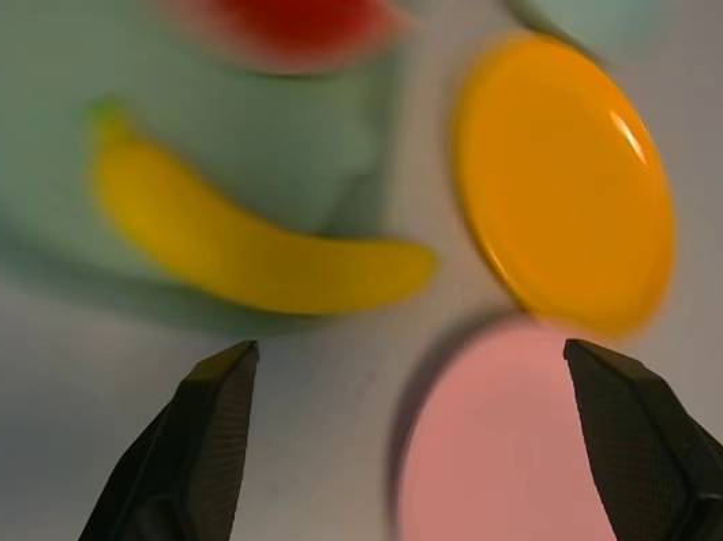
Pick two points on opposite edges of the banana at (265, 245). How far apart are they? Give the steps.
Actual size ≈ 13.7 cm
Edge pixels: (92, 164), (387, 303)
Apparent size = √((387 - 92)² + (303 - 164)²) = 326 px
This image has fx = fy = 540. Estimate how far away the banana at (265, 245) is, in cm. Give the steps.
Distance = focal length × actual size / apparent size = 540 × 13.7 / 326 = 22.7 cm
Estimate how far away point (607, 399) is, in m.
0.105
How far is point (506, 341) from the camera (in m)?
0.283
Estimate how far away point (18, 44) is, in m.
0.201
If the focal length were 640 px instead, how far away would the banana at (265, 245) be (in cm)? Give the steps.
Distance = focal length × actual size / apparent size = 640 × 13.7 / 326 = 26.9 cm
